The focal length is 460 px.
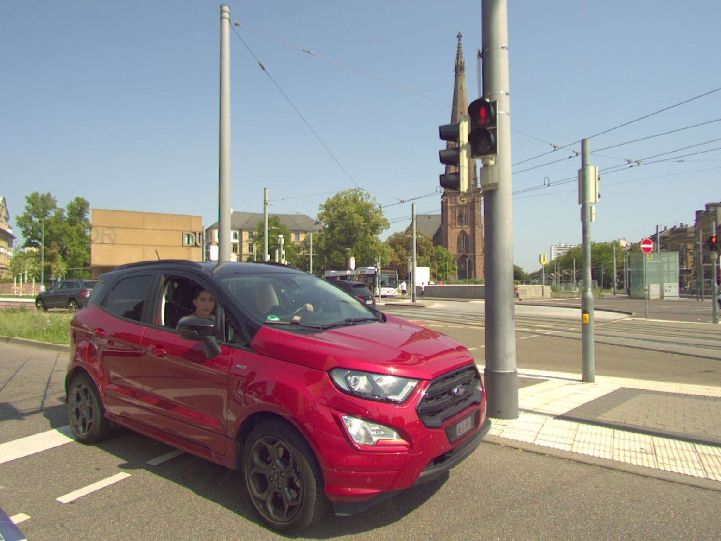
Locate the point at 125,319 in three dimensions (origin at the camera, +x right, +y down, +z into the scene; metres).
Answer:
(-2.01, 0.41, 3.88)

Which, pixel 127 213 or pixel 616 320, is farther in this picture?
pixel 127 213

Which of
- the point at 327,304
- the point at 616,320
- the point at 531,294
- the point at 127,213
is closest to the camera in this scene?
the point at 327,304

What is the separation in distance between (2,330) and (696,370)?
14.9 m

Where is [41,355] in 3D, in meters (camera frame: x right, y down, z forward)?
(-6.37, 1.66, 9.04)

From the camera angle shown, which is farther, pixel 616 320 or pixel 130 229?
pixel 130 229

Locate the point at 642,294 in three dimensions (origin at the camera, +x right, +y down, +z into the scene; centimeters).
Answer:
(2541, 211, 4247)

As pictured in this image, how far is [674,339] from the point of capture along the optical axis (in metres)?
12.0

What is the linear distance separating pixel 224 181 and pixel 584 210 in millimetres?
6782

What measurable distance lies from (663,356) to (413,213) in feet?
84.5

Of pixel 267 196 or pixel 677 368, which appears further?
pixel 267 196

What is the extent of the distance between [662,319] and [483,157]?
17851mm

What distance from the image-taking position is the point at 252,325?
4687 mm

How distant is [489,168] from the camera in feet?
15.6

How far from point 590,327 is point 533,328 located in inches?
350

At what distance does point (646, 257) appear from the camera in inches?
1670

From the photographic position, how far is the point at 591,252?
682 cm

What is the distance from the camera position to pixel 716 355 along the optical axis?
9.25m

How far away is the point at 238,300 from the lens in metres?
4.50

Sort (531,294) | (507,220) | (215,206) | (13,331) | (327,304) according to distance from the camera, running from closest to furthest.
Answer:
(327,304)
(507,220)
(215,206)
(13,331)
(531,294)

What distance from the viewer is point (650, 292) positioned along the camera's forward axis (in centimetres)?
4155

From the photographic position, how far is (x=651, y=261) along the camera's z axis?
4231 centimetres

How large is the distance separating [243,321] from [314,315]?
80cm
